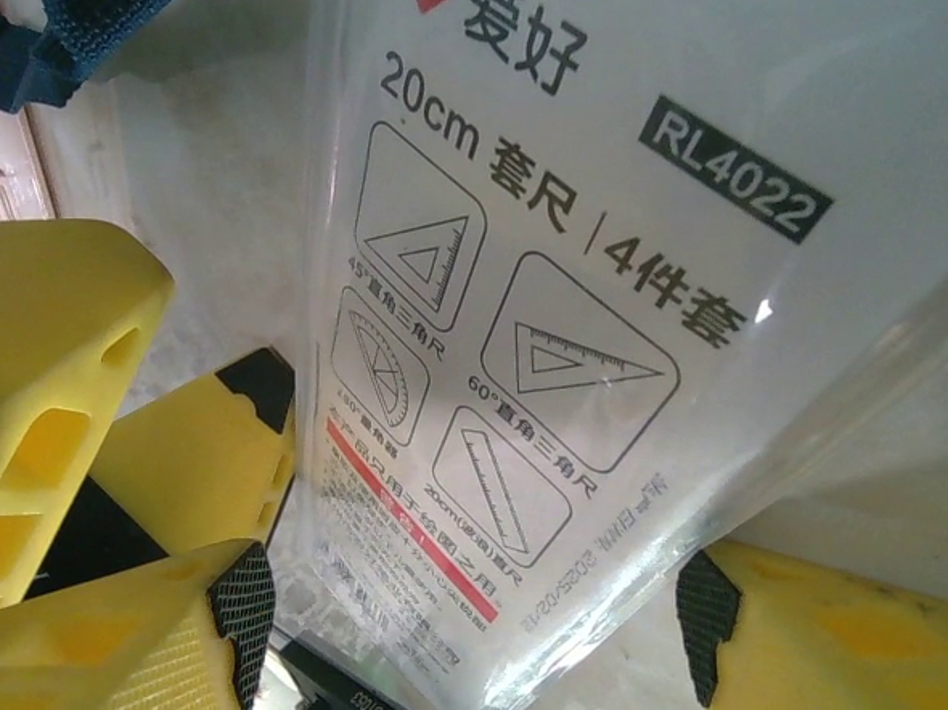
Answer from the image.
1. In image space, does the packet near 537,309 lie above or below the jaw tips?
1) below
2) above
2) above
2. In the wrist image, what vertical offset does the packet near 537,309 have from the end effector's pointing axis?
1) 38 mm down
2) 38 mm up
2) 38 mm up
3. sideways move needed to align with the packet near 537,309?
8 mm right
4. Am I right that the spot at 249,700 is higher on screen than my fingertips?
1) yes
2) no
2) no
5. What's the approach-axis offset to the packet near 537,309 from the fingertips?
10 mm
